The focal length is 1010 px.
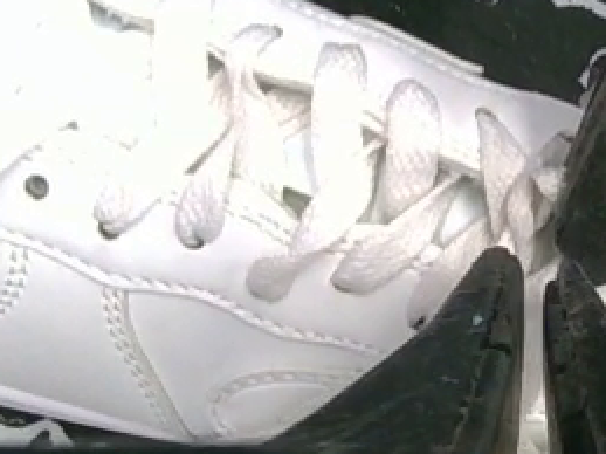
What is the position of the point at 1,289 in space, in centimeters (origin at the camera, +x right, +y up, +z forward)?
(-4.9, -1.0, 18.7)

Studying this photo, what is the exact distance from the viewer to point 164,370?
0.192 m

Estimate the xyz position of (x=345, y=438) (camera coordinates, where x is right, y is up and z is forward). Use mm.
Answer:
(4, -17, 86)

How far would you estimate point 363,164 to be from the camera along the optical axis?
0.163 m

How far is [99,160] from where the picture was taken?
0.565 feet

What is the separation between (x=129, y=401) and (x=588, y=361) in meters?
0.116

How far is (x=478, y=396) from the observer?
0.331 feet

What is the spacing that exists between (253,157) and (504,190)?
0.132 ft

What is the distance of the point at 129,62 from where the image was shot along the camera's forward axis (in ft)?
0.556

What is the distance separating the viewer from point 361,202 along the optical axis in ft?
0.535

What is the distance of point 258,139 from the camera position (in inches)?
6.55

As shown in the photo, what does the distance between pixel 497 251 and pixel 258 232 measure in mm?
40

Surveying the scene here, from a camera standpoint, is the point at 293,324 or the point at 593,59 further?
the point at 593,59

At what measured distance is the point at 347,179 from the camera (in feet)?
0.534

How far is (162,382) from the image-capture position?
0.638 ft

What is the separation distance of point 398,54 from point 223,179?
0.115 ft

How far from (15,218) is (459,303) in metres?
0.082

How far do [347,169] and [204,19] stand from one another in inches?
1.29

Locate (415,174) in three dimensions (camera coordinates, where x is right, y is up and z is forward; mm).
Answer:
(18, 8, 160)
